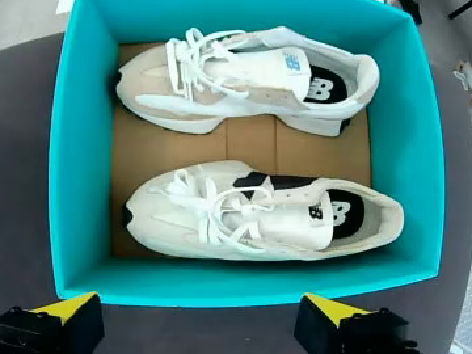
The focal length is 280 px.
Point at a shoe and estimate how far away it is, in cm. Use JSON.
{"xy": [224, 210], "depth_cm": 24.6}
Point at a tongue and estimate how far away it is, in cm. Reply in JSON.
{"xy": [282, 68], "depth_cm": 24.0}
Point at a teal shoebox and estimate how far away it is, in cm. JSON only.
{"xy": [151, 7], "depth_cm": 24.6}
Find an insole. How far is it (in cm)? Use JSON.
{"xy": [329, 88], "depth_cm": 28.8}
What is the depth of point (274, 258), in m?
0.246
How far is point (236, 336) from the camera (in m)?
0.341
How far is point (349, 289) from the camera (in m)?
0.202
